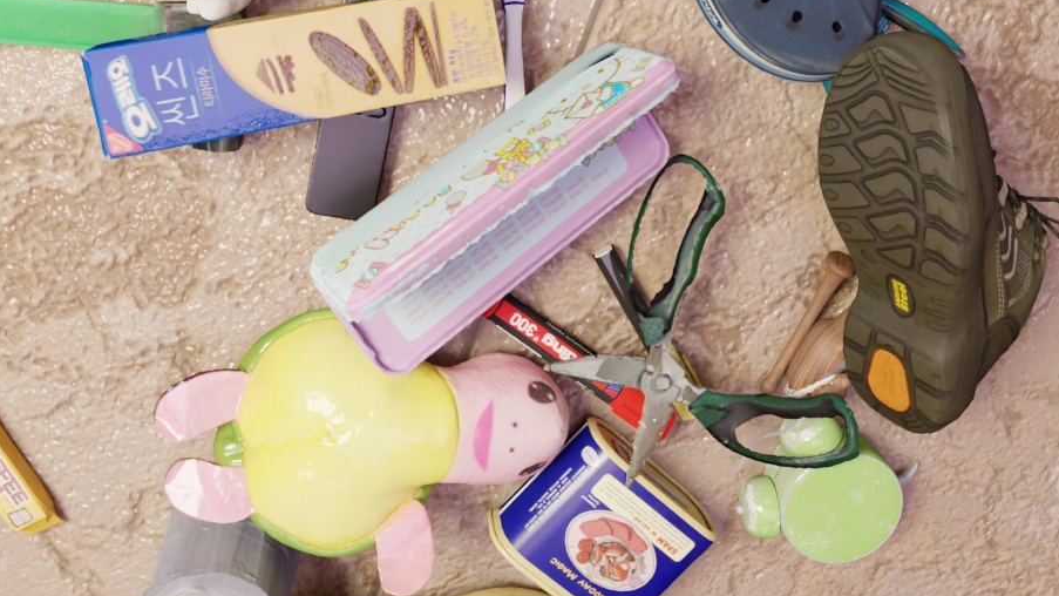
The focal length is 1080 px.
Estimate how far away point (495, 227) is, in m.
0.518
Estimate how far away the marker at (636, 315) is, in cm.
66.4
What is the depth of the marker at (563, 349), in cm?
66.2
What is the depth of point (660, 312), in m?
0.623
